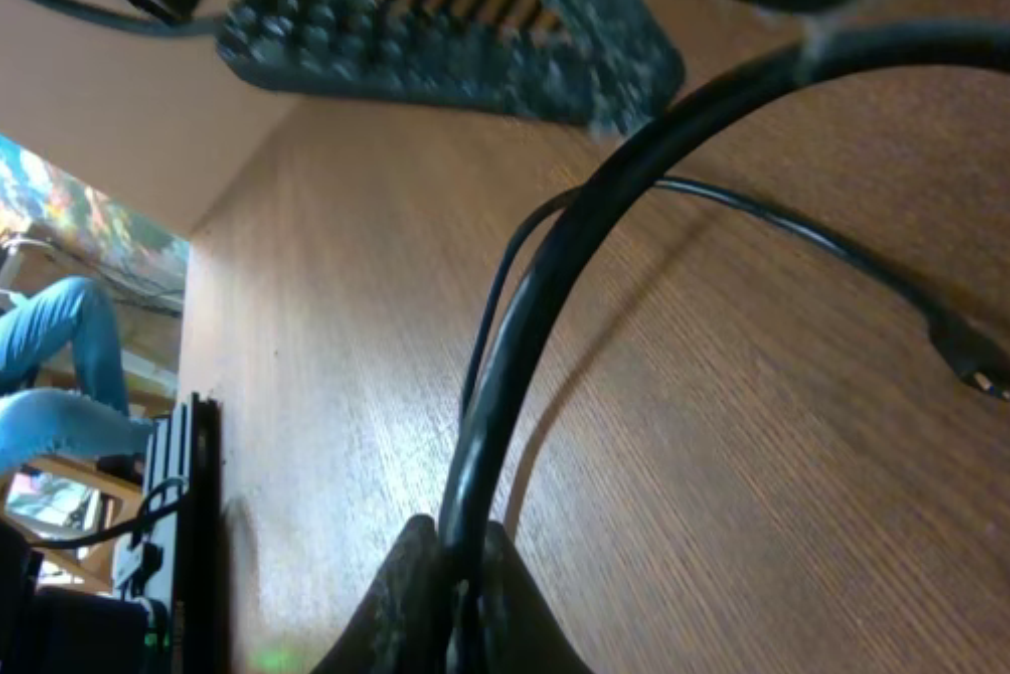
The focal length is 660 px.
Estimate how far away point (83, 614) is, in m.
0.328
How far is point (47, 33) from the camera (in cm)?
63.7
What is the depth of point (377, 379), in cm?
37.8
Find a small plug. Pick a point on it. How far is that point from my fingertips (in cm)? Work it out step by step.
Where the fingertips would meet: at (463, 551), depth ≈ 9.5 cm
Small plug: at (986, 371), depth ≈ 17.9 cm
Ahead = object depth − fingertip depth = 17.9 − 9.5 = 8.4 cm
Right of the fingertips ≈ 14.5 cm
Down from the fingertips ≈ -1.8 cm
Distance = √(ahead² + right² + down²) = √(8.4² + 14.5² + (-1.8)²) = 16.9 cm
